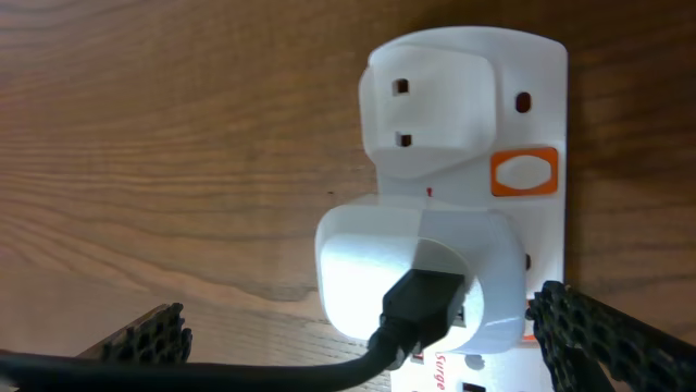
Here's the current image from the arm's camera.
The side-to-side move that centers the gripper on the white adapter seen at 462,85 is 1.5 in to the right.
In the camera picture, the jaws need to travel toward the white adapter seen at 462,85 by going up.
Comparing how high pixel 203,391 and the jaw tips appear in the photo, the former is lower.
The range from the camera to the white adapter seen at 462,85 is 4.6 in.
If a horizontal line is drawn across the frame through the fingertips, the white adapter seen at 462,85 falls above it.
